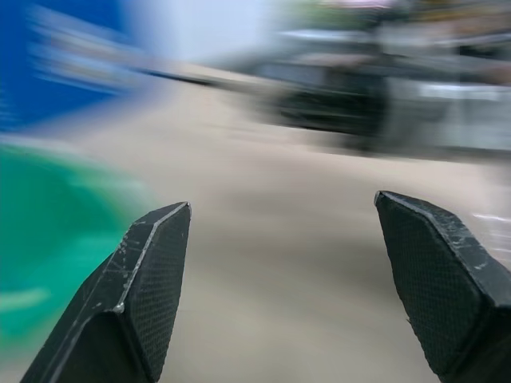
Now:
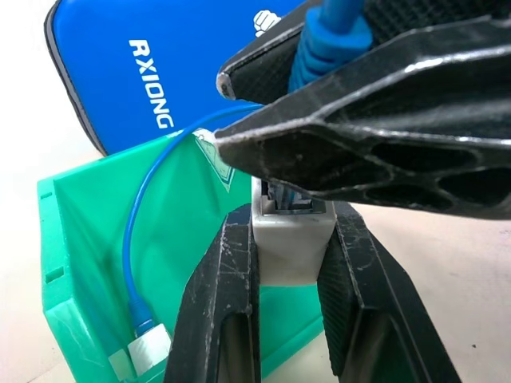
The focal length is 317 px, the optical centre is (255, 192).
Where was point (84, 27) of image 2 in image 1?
out of view
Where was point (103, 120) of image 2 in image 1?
out of view
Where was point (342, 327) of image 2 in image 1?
on the gripper
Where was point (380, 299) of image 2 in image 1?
on the gripper
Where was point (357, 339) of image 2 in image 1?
on the gripper
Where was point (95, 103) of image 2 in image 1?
out of view
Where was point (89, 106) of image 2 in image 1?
out of view
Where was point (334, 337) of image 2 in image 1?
on the gripper
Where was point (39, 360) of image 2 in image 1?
out of view
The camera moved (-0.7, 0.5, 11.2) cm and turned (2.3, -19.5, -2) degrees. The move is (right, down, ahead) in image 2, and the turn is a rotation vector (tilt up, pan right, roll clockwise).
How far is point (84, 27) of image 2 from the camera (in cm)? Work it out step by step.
In image 1: out of view, so can't triangulate
Estimated depth: about 28.6 cm
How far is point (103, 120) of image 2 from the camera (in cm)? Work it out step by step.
In image 1: out of view, so can't triangulate
Estimated depth: about 32.2 cm
